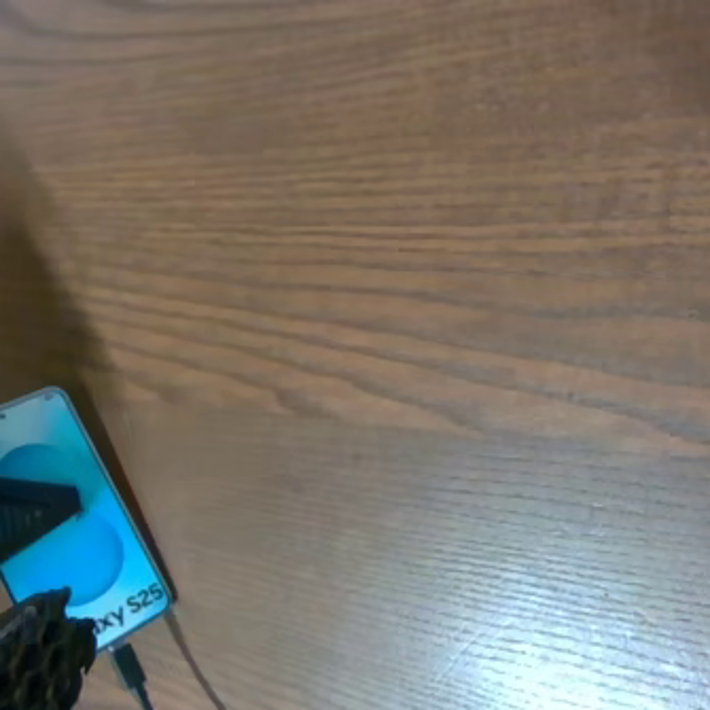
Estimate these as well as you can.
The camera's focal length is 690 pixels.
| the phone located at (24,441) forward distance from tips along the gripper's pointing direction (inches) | 10 |
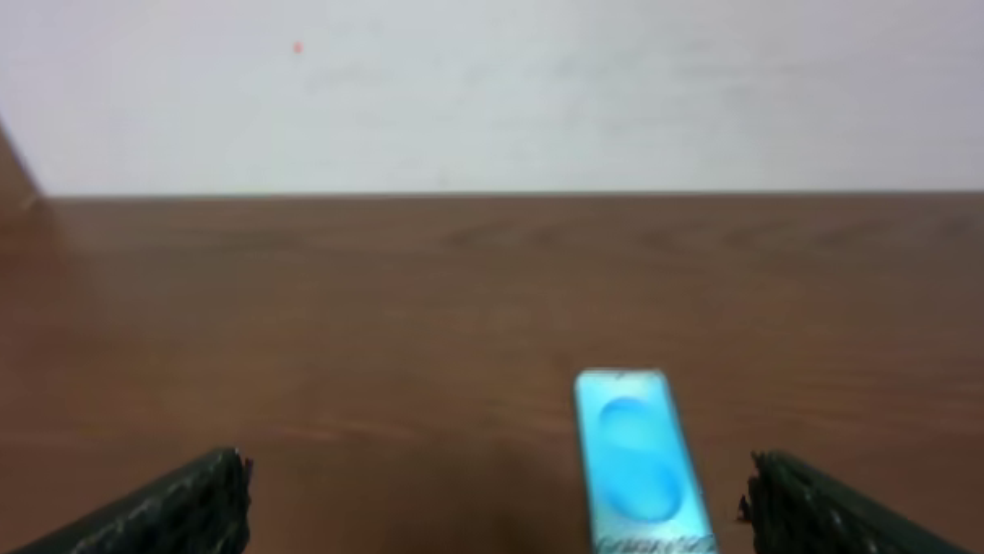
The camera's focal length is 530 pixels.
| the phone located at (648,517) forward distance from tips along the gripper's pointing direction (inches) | 6 |
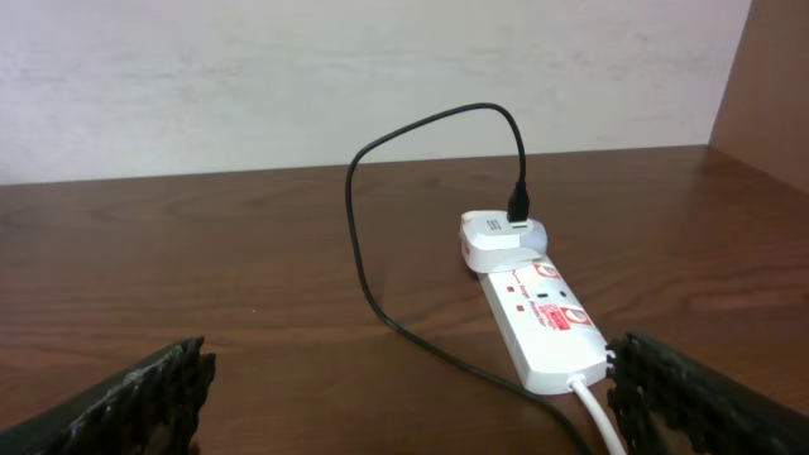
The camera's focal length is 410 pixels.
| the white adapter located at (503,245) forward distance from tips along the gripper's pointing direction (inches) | 9 |
